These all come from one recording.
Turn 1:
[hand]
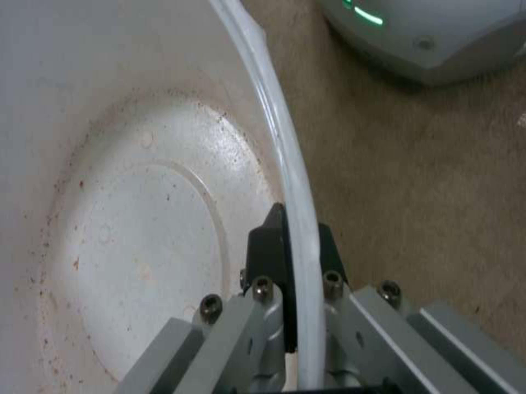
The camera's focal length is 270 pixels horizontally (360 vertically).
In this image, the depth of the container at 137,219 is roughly 19.6 centimetres.
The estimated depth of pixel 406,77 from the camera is 58.6 centimetres.
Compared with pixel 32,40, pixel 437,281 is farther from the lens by 41.4 centimetres.
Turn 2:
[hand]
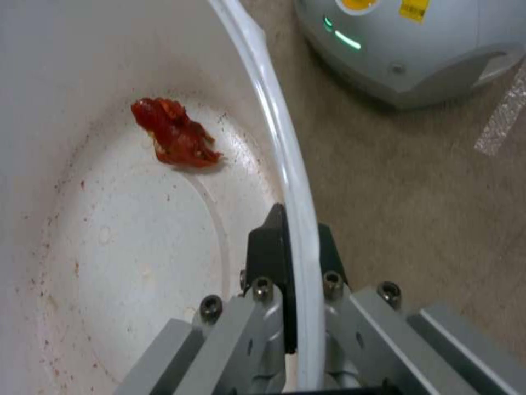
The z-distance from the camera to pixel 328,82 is 70.3 centimetres.
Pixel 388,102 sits 61.4 centimetres from the camera.
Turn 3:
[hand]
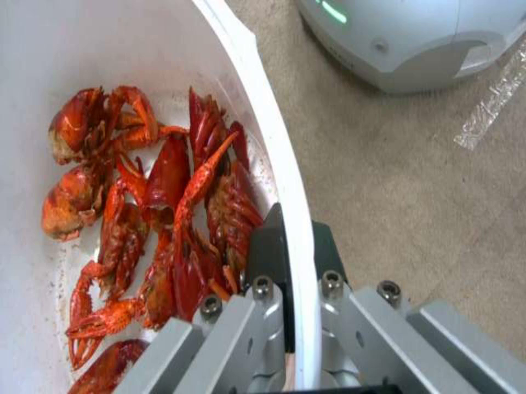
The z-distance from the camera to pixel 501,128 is 58.5 centimetres.
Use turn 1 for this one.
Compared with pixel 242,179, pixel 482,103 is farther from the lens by 37.5 centimetres.
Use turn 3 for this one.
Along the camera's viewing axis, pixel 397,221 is 62.8 centimetres out.
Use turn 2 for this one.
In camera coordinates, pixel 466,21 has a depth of 42.1 centimetres.
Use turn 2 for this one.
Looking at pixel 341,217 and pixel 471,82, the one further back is pixel 341,217.
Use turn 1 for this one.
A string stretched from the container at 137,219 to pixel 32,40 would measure 10.4 centimetres.
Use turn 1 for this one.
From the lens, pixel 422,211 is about 59.4 centimetres away.
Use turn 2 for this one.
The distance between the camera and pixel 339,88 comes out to 69.5 centimetres.
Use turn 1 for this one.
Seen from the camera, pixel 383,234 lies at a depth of 62.1 centimetres.
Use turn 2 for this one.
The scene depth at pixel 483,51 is 44.3 centimetres.
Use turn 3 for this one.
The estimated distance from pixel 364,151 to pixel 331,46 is 20.2 centimetres.
